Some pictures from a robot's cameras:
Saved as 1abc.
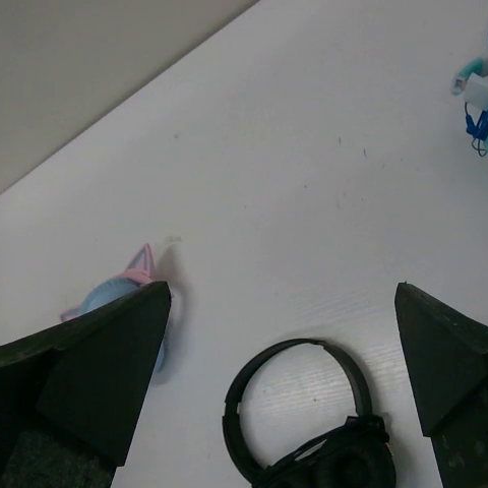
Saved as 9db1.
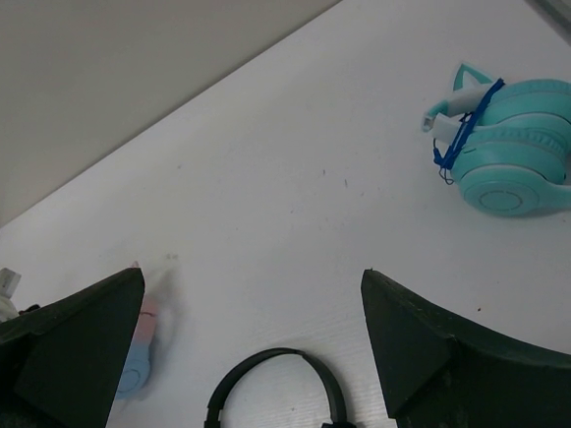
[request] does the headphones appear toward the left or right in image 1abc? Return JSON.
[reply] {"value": "right"}
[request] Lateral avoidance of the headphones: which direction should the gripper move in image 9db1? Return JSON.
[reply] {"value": "left"}
